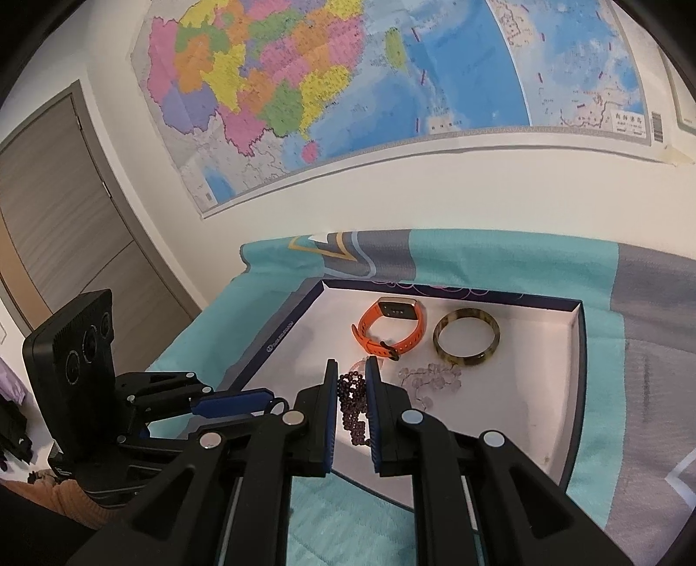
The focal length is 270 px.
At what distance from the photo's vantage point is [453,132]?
213 mm

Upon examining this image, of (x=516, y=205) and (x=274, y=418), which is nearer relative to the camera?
(x=274, y=418)

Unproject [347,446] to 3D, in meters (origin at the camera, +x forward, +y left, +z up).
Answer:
(0.192, 0.001, -0.117)

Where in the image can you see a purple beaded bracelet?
(354, 402)

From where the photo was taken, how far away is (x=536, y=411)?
0.485 feet

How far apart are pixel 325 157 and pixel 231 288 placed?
0.342 metres

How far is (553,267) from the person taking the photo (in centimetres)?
21.7

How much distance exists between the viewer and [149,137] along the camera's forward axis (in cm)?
53.3

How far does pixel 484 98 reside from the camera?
6.63 inches

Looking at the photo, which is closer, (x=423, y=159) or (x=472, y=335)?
(x=472, y=335)

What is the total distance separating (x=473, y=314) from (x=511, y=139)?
6.92 inches

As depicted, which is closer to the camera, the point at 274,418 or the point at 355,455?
the point at 274,418

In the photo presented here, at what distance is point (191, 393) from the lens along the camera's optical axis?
158 millimetres

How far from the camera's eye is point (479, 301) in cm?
22.7

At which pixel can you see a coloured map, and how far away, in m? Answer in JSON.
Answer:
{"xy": [349, 87], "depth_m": 0.229}

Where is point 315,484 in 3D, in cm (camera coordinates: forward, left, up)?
(17.5, 2.7, -14.6)

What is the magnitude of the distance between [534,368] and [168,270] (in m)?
1.540

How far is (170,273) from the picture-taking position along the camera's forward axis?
120.9 centimetres

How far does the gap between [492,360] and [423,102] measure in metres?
0.252
